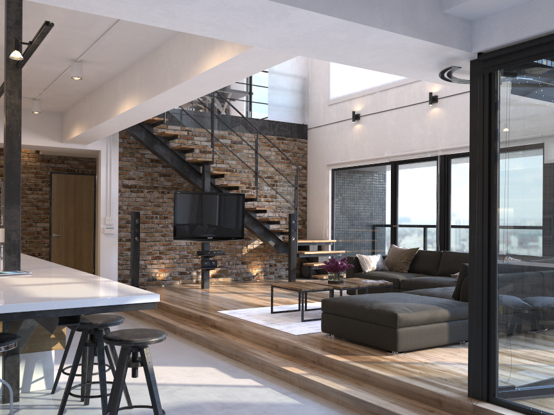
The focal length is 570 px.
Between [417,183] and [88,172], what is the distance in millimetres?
5911

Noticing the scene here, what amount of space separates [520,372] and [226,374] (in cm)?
235

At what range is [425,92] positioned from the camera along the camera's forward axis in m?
8.53

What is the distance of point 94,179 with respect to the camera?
1057cm

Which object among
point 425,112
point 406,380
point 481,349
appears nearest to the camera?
point 481,349

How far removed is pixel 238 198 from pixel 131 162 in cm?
181

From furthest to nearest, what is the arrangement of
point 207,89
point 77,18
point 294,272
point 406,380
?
1. point 294,272
2. point 207,89
3. point 77,18
4. point 406,380

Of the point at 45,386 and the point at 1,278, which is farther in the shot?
the point at 45,386

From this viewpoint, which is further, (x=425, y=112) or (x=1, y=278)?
(x=425, y=112)

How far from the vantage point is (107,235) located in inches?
352

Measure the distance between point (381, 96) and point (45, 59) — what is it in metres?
5.39

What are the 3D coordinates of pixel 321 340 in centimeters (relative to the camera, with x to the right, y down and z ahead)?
(40, 119, 507)

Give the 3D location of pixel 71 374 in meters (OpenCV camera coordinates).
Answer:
(-1.30, 1.05, 3.58)

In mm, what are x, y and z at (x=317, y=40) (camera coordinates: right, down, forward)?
(221, -911, 3131)

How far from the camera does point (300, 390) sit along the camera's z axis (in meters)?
4.23

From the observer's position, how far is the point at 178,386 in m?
4.31

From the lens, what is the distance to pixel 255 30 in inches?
117

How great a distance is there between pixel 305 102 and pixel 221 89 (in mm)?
1739

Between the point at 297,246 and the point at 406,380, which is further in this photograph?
the point at 297,246

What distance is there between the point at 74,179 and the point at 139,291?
815cm

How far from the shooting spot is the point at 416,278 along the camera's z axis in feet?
23.3

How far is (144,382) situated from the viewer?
14.5 feet

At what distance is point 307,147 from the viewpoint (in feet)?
36.2
